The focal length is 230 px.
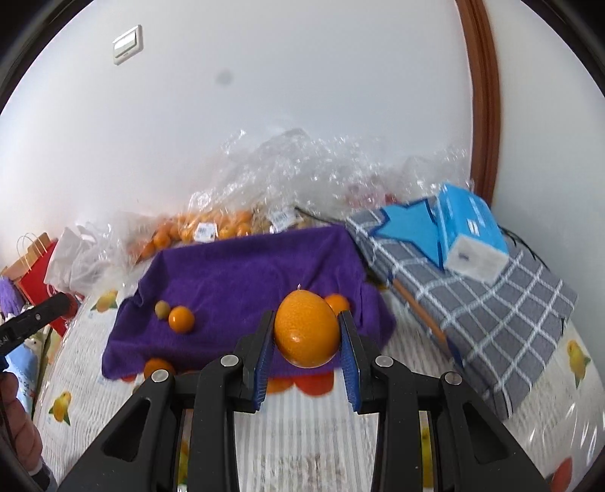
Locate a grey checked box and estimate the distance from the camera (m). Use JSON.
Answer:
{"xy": [484, 313], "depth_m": 0.202}

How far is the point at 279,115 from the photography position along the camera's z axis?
1.322ft

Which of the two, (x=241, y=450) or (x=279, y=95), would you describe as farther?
(x=279, y=95)

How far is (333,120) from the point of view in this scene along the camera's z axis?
0.413 m

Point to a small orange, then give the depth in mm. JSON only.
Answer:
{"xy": [181, 318], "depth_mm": 249}

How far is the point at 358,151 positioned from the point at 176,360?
0.436 meters

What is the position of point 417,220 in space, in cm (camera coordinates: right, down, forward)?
(17.3, -5.9, 33.2)

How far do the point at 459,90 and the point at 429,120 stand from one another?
0.128 m

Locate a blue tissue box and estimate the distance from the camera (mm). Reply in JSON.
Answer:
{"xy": [469, 231], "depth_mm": 227}

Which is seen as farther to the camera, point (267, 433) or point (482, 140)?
point (482, 140)

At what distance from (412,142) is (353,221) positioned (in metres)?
0.286

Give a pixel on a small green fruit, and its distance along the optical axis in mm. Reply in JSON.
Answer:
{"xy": [162, 310], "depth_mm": 273}

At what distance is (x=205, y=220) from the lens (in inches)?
17.23

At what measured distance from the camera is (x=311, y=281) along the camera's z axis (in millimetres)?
306

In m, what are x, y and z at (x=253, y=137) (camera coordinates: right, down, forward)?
(-0.109, -0.245, 0.424)

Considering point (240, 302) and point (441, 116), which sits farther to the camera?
point (441, 116)

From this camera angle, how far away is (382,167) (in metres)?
0.424

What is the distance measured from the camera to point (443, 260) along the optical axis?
0.265 meters

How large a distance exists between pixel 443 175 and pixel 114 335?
0.656 m

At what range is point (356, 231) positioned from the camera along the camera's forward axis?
1.038ft

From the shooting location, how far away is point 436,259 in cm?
27.4
